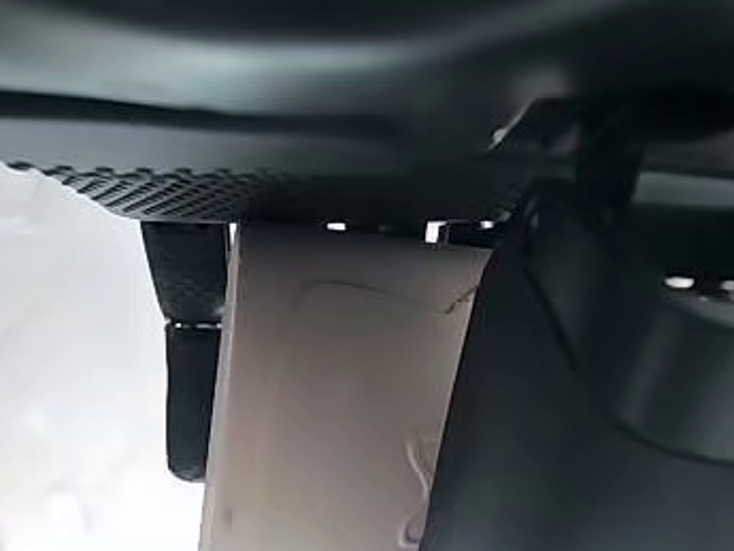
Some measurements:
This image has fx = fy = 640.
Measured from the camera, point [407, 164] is 6.4 cm away.
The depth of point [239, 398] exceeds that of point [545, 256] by 2.9 cm.
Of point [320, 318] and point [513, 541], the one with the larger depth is point [320, 318].
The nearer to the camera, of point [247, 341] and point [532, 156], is point [532, 156].
